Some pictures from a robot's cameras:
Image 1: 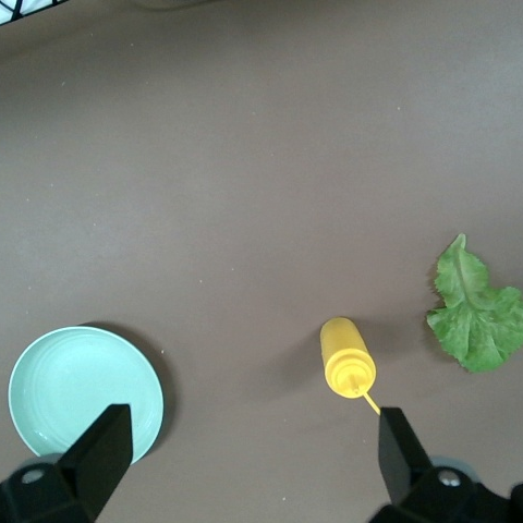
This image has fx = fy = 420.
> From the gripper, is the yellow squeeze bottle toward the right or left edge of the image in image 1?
Right
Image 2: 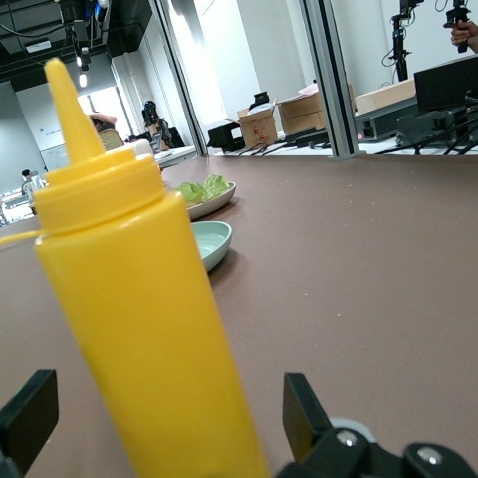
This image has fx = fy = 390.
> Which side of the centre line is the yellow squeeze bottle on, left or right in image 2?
Left
